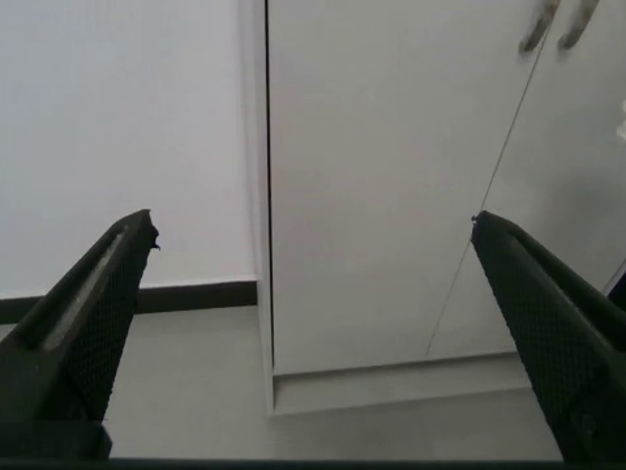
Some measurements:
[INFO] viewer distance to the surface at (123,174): 21.7 in.
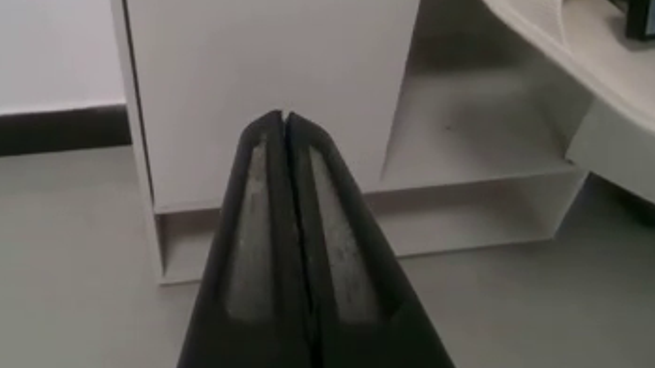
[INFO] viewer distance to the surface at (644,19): 13.2 in.
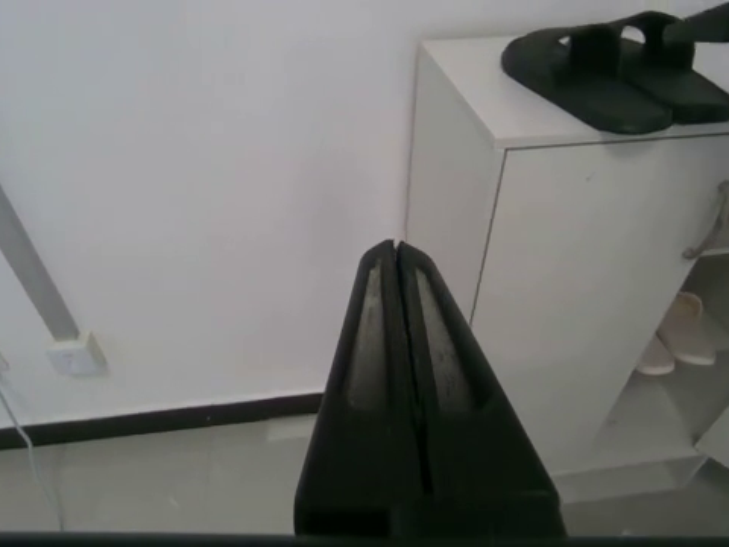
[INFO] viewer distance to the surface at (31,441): 30.1 in.
